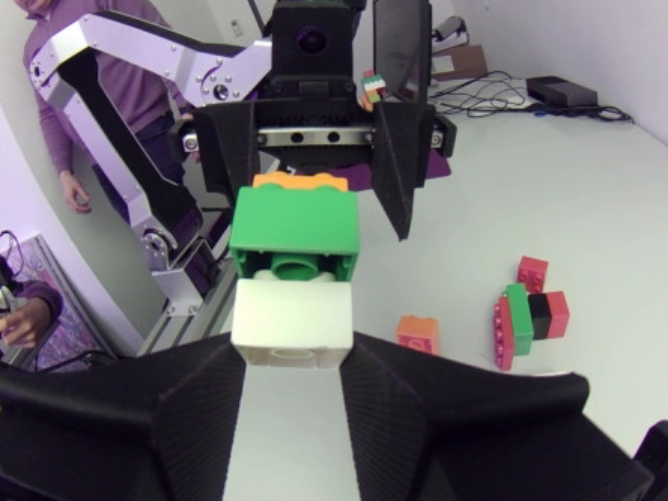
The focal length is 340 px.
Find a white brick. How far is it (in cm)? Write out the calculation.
Location: (292, 316)
Endpoints: (231, 320), (350, 326)
Size in pixels = √((350 − 231)² + (326 − 320)²) = 119 px
True size ≈ 3.4 cm
Distance from the camera = focal length × true size / size in pixels = 340 × 3.4 / 119 = 9.7 cm
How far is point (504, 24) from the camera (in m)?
1.127
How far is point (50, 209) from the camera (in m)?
1.049
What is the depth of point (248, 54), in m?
0.230
